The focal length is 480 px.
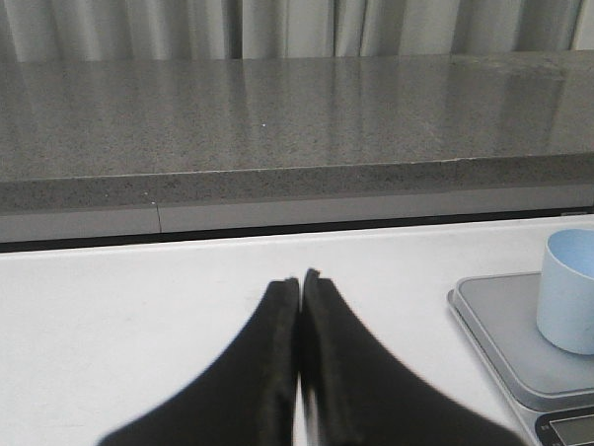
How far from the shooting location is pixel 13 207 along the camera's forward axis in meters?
0.57

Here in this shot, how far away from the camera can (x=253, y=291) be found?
53.1 cm

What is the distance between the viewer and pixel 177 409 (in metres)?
0.07

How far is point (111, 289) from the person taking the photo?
0.53 metres

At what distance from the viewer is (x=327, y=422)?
72 millimetres

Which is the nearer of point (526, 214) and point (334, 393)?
point (334, 393)

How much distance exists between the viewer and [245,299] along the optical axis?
52.0 centimetres

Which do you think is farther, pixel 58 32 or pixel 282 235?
pixel 58 32

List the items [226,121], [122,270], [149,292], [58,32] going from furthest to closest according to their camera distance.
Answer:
1. [58,32]
2. [226,121]
3. [122,270]
4. [149,292]

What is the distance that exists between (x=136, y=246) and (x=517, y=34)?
1.04 m

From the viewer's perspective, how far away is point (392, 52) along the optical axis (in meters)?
1.18

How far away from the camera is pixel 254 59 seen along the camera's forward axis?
3.653ft

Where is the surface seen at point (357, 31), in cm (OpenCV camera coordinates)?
(14.2, -44.8, 111.2)

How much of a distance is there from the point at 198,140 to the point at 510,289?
42.5cm

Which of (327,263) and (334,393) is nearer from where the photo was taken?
(334,393)

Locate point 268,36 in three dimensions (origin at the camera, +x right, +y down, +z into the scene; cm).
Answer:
(-6.6, -43.7, 111.4)

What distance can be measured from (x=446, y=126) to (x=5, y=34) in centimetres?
94.7

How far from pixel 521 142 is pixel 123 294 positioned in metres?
0.53

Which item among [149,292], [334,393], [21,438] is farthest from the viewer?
[149,292]

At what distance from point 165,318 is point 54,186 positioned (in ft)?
0.69

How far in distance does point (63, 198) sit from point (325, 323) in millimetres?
548

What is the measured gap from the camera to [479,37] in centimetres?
119.6

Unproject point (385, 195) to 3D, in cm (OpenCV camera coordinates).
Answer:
(11.4, -3.5, 62.4)
